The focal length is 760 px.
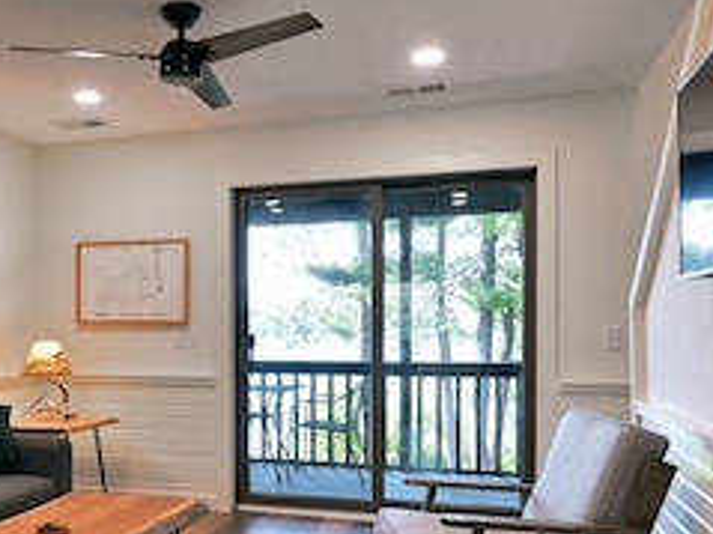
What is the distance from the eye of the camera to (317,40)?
3.72 meters

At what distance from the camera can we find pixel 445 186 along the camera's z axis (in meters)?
5.05

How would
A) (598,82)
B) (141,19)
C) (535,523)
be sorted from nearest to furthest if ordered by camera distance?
(535,523) → (141,19) → (598,82)

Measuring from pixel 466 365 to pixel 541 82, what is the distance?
5.65 feet

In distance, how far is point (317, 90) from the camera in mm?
4486

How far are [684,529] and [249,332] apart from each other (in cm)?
302

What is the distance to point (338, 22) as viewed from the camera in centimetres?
352

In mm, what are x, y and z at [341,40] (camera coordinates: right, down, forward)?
(-121, -1042, 3731)

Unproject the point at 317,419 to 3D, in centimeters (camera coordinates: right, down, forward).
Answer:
(-31, 106, 518)

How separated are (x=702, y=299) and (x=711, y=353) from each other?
7.6 inches

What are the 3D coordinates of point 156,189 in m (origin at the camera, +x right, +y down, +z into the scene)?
(-1.43, -0.53, 5.19)

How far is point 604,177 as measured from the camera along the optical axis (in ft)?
15.8

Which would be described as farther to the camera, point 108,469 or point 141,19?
point 108,469

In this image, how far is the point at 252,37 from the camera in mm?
2903

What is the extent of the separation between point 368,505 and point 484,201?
207cm

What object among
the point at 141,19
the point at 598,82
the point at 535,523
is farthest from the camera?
the point at 598,82

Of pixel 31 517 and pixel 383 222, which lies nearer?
pixel 31 517

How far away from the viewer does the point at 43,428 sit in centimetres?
409

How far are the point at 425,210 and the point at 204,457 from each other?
219cm

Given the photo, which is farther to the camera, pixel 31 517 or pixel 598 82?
pixel 598 82

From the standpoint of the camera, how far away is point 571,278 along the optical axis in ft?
15.7

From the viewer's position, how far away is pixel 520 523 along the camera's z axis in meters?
2.62

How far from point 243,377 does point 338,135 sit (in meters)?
1.72
